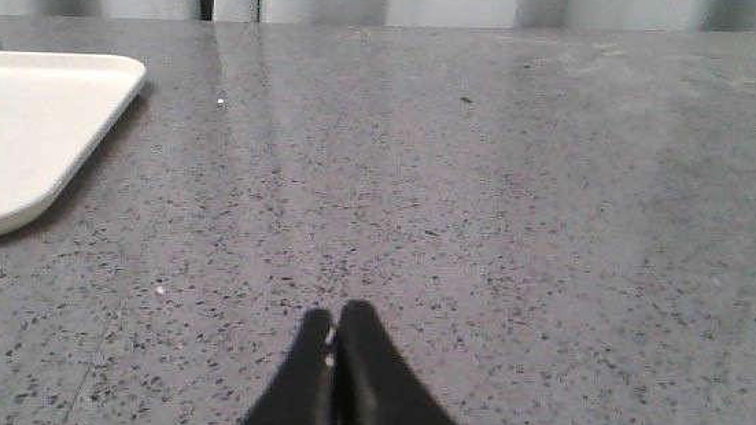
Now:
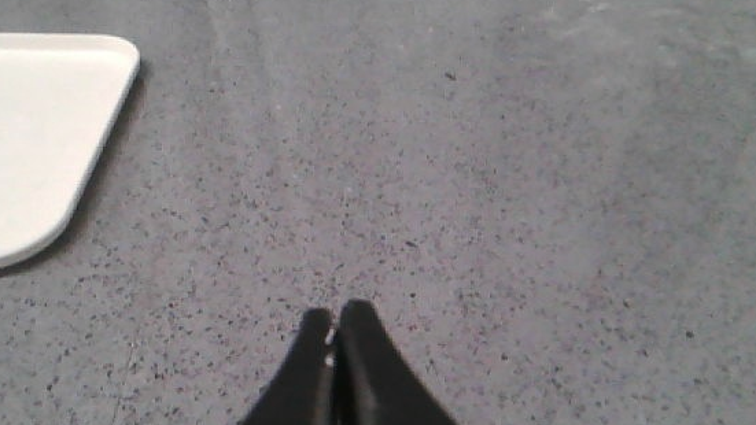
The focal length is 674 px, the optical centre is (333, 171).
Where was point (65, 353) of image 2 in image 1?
[32, 321]
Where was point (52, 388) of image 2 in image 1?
[12, 354]
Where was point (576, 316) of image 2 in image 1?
[625, 300]
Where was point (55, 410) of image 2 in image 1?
[12, 375]
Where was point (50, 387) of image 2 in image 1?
[9, 353]
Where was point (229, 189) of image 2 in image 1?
[232, 183]
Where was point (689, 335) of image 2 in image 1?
out of view
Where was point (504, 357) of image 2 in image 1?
[544, 337]
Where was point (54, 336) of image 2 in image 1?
[22, 305]
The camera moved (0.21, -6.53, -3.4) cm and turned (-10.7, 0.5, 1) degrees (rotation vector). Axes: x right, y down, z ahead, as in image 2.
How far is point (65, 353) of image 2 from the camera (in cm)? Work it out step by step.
Same point in image 1: (32, 321)
Lens distortion: small
With the camera's turn undone = (32, 321) rotated by (10.7, -0.5, -1) degrees = (34, 198)
Disparity in y = 198 − 353 = -155 px
Pixels from centre = 198 − 171 = 27 px
Depth = (focal length × move down − pixels from centre × move ahead) / disparity = (674 × (-6.53) − 27 × (-3.4)) / (-155) = (-4401.22 − (-91.8)) / (-155) = -4309.42 / (-155) = 27.8 cm
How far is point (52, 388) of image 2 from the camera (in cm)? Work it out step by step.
Same point in image 1: (12, 354)
Lens distortion: small
With the camera's turn undone = (12, 354) rotated by (10.7, -0.5, -1) degrees = (17, 230)
Disparity in y = 230 − 388 = -158 px
Pixels from centre = 230 − 171 = 59 px
Depth = (focal length × move down − pixels from centre × move ahead) / disparity = (674 × (-6.53) − 59 × (-3.4)) / (-158) = (-4401.22 − (-200.6)) / (-158) = -4200.62 / (-158) = 26.6 cm
